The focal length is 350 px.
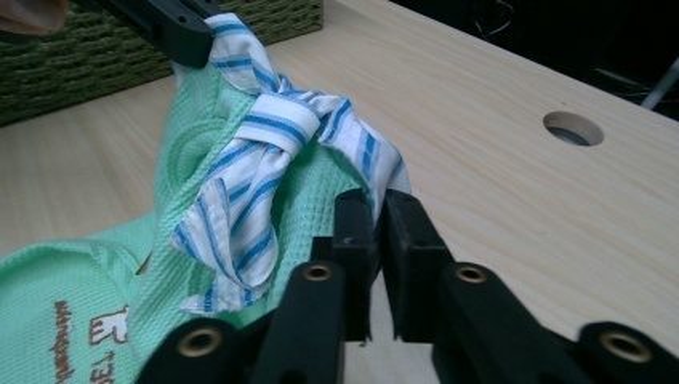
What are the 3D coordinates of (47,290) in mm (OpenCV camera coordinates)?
(-161, 54, 190)

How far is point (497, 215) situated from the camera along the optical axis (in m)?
0.23

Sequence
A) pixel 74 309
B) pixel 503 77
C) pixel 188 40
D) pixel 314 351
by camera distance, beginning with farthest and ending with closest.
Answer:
pixel 503 77 > pixel 74 309 > pixel 188 40 > pixel 314 351

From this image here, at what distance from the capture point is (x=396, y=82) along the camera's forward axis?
34.5 centimetres

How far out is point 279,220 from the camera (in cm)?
10.0

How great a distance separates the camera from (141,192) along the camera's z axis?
0.797 feet

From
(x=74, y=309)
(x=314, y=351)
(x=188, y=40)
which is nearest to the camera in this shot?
(x=314, y=351)

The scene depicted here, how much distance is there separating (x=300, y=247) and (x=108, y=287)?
0.16 meters

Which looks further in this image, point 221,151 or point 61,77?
point 61,77

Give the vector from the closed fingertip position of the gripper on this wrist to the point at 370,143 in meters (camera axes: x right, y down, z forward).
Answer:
(0.000, -0.020, -0.015)

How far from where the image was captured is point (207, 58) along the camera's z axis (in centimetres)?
14.1

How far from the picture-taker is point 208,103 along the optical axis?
0.13 meters

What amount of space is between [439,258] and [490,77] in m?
0.34

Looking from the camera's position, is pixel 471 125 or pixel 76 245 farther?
pixel 471 125

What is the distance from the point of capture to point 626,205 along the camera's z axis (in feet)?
0.80

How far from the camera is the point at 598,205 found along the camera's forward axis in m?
0.24

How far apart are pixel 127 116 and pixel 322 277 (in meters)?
0.31

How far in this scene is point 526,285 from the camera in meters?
0.20

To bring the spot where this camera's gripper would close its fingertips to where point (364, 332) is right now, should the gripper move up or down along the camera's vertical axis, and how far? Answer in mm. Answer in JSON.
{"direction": "down", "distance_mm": 23}

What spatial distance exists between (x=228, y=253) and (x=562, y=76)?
40.4 centimetres

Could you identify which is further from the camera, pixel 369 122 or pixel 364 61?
pixel 364 61

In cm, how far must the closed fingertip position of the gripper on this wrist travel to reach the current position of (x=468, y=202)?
15.4

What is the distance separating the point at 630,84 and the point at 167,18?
179.6 centimetres

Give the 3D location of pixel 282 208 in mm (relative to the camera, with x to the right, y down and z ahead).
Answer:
(-16, 5, 100)

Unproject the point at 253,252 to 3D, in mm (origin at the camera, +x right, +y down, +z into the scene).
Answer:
(-23, 16, 94)

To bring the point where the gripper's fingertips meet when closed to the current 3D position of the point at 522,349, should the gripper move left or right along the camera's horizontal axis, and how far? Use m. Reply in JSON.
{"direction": "right", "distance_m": 0.016}

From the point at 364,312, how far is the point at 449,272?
1.9 centimetres
